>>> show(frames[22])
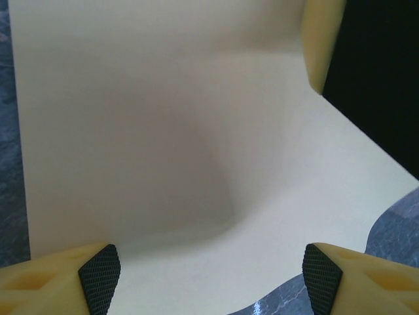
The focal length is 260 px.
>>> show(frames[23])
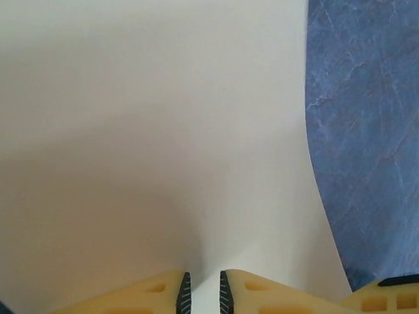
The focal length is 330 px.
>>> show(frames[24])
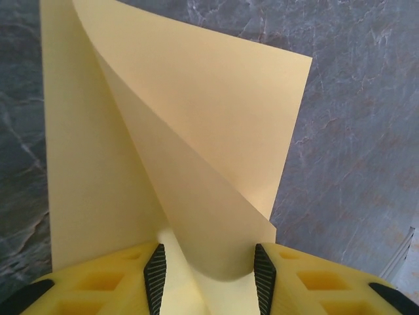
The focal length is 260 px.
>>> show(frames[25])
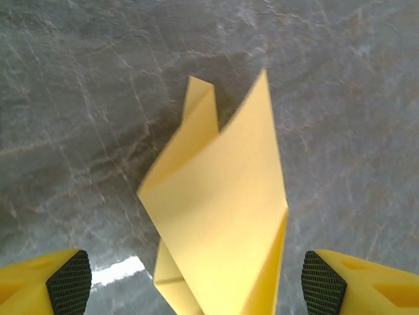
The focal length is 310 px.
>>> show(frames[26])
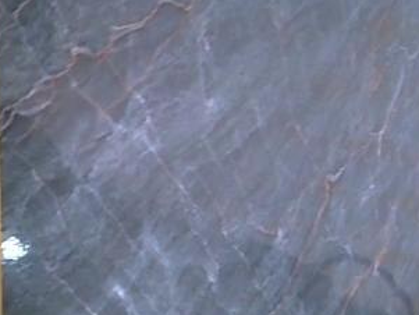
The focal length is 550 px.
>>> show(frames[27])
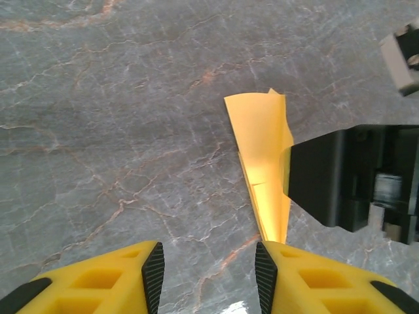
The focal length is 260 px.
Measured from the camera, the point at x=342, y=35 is 39.5 cm away.
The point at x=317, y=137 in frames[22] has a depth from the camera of 12.8 cm.
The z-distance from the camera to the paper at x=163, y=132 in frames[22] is 9.1 cm.
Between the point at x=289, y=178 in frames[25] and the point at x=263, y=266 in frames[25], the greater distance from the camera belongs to the point at x=289, y=178 in frames[25].
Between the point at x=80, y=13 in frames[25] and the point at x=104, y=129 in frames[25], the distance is 4.4 cm.
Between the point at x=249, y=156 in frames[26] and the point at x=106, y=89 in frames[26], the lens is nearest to the point at x=106, y=89 in frames[26].
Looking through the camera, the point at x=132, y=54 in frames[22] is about 8.1 cm away.
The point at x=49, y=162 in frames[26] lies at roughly 9.5 cm from the camera.
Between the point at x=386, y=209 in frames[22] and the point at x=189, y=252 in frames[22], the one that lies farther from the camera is the point at x=386, y=209 in frames[22].
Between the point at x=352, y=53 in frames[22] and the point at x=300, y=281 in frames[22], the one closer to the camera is the point at x=352, y=53 in frames[22].
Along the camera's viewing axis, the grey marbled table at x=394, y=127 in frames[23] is 17.2 cm out.
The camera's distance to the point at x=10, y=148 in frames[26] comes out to 8.8 cm.
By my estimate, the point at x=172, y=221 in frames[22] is 10.1 cm from the camera.
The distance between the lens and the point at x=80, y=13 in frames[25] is 10.9 cm.
